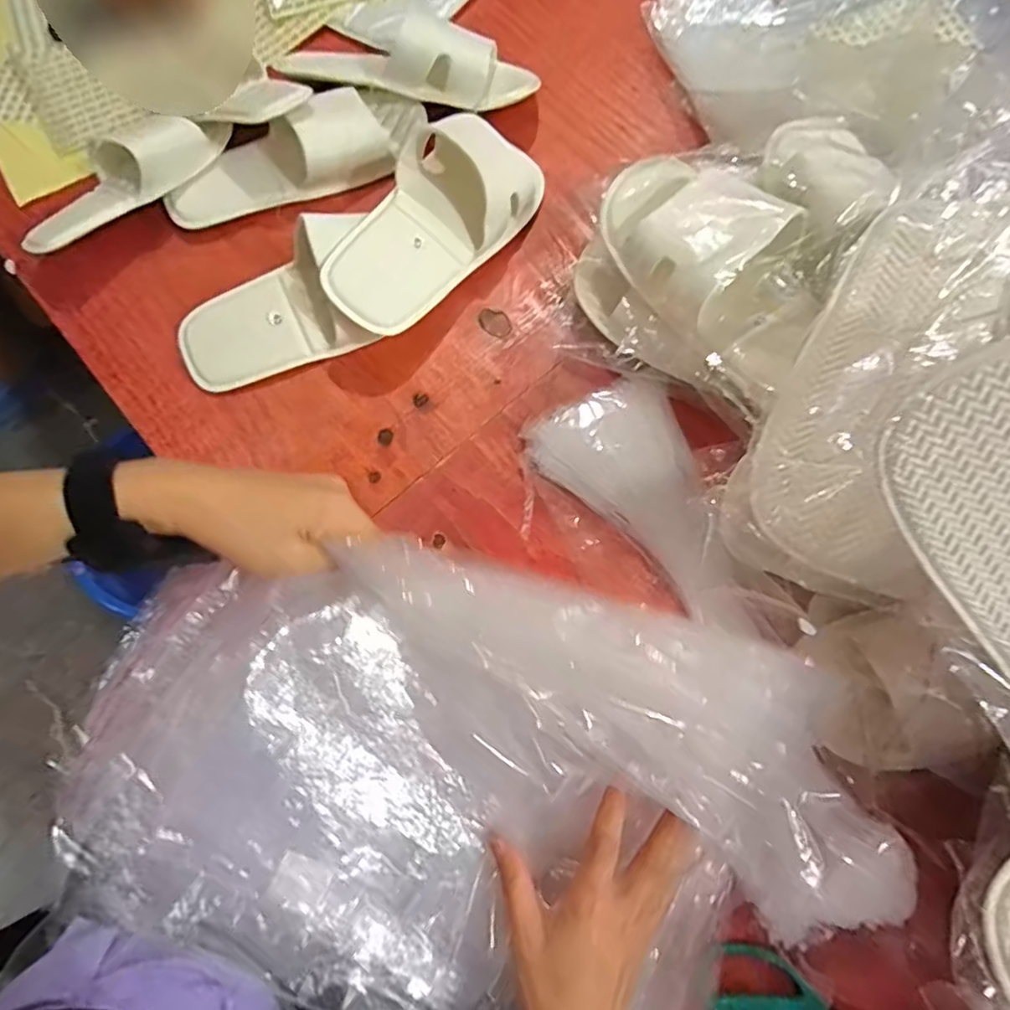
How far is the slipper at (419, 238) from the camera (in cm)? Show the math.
Edge pixels: (504, 138), (354, 324)
Real size across the line of sight ≈ 22.2 cm
Apparent size = √((504 - 354)² + (324 - 138)²) = 239 px
Focal length ≈ 590 px
Distance from the camera = focal length × real size / apparent size = 590 × 22.2 / 239 = 54.8 cm
